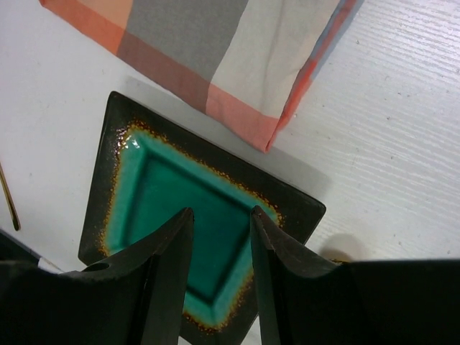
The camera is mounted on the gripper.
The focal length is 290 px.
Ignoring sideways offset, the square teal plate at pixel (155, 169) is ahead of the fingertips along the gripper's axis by 9cm.
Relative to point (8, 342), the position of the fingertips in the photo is higher.
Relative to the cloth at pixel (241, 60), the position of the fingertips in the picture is lower.
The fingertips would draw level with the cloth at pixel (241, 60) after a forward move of 12cm.
